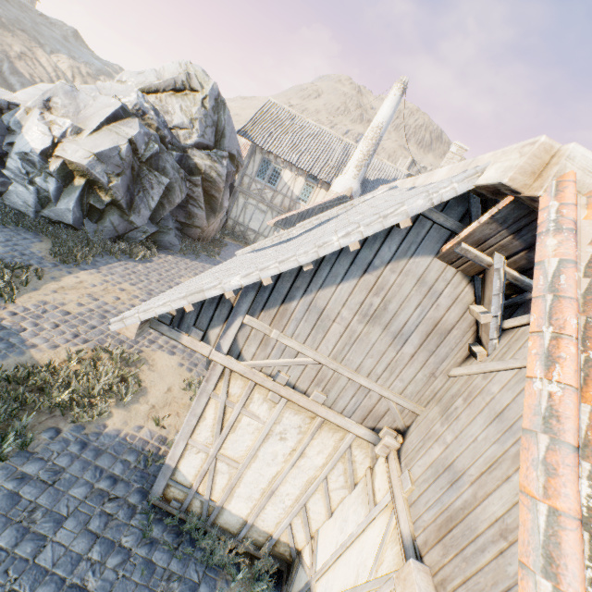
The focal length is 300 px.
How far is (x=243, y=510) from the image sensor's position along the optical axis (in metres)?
4.41

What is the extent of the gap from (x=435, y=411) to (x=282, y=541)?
3.35 meters

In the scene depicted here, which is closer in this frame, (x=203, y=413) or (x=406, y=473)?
(x=406, y=473)

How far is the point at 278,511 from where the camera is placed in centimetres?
433

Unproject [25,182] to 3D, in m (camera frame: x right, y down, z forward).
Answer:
(-8.88, -3.72, 9.72)

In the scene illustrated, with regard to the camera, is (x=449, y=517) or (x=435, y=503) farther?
(x=435, y=503)

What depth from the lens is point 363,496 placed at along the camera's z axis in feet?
12.1

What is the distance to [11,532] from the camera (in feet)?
11.9

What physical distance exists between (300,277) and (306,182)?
1701 cm

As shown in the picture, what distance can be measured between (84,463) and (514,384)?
5.84 m

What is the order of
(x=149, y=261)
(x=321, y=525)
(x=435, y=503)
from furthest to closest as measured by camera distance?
(x=149, y=261) → (x=321, y=525) → (x=435, y=503)

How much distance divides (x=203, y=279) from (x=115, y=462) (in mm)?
3523

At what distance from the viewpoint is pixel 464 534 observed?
82.4 inches

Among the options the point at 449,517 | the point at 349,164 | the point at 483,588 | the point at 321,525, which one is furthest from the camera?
the point at 349,164

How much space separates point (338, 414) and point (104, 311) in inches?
280

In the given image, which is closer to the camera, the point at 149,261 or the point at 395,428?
the point at 395,428

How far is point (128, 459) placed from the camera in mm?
4969

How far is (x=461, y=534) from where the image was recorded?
2.12 m

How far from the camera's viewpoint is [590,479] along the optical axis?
1052mm

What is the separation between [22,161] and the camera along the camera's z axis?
31.8ft

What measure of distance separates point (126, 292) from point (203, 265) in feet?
15.5

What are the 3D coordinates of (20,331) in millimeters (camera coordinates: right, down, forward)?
(-5676, 735, 6105)

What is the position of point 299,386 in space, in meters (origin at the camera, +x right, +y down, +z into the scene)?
(0.04, 1.04, 3.41)
